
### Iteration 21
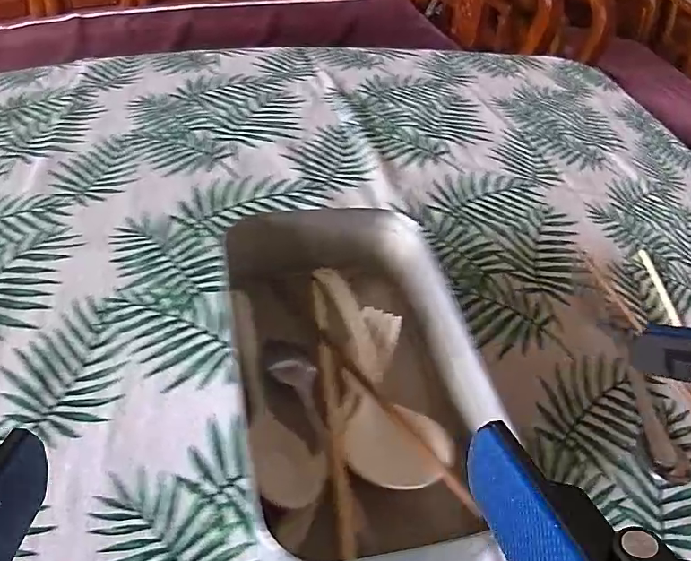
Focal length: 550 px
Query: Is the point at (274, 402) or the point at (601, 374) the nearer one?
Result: The point at (274, 402).

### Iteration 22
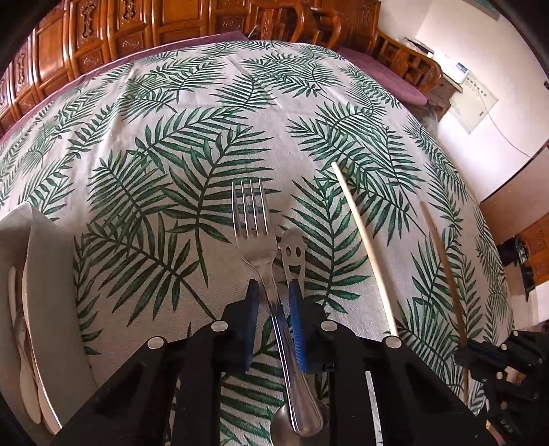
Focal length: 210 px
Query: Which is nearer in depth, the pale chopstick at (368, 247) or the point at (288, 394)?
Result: The point at (288, 394).
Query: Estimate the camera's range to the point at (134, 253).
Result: About 12 cm.
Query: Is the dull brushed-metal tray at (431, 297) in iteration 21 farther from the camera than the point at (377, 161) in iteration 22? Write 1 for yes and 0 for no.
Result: 1
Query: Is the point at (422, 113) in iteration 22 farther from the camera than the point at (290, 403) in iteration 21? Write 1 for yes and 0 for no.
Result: 1

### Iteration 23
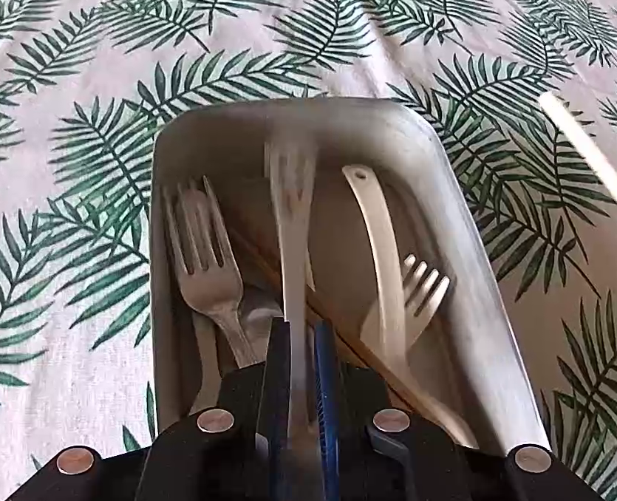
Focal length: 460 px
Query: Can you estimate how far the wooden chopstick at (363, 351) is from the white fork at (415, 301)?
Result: About 3 cm.
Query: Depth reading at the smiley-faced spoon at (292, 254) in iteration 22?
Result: About 14 cm.
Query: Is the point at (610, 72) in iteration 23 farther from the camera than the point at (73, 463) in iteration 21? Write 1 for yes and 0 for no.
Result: 1
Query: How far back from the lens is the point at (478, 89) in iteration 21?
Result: About 64 cm.
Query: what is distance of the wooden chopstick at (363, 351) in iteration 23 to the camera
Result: About 18 cm.
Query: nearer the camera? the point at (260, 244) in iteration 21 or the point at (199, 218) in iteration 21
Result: The point at (260, 244) in iteration 21.
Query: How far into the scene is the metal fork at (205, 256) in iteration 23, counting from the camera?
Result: About 19 cm.
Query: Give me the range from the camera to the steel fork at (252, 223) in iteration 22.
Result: About 15 cm.
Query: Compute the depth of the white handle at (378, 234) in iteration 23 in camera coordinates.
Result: About 19 cm.
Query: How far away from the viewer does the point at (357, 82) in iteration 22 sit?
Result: About 31 cm.
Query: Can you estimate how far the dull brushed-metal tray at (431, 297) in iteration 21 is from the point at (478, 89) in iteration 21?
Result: About 42 cm.
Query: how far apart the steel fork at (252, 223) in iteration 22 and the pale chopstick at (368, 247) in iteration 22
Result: About 9 cm.
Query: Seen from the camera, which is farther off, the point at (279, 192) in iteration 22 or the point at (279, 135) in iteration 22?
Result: The point at (279, 135) in iteration 22.
